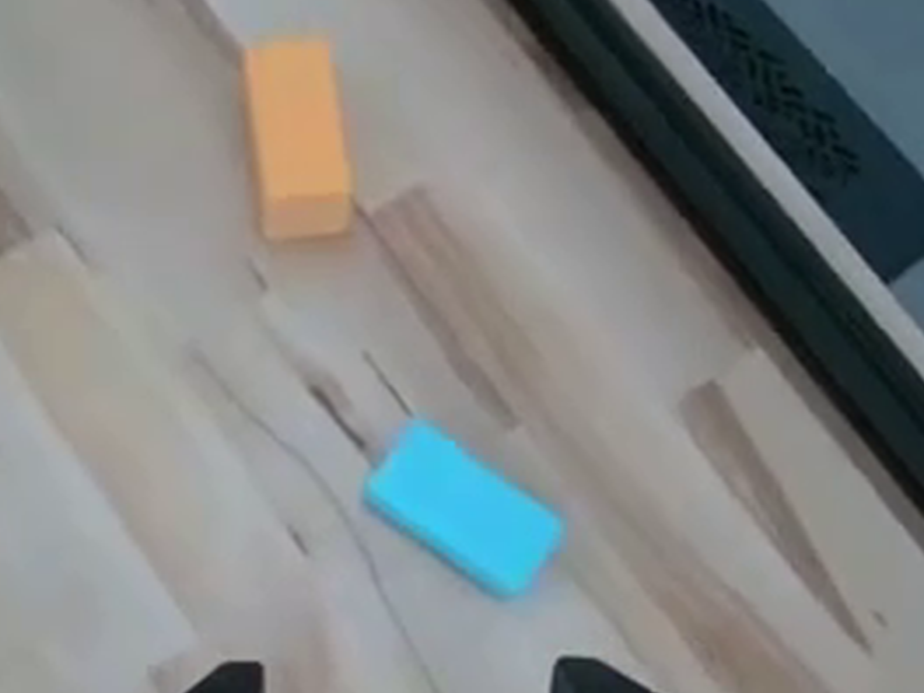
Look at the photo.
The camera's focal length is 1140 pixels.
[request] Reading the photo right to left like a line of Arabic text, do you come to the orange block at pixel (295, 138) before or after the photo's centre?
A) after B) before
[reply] A)
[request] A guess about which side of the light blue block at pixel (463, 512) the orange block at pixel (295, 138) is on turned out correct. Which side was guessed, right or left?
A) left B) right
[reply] A)
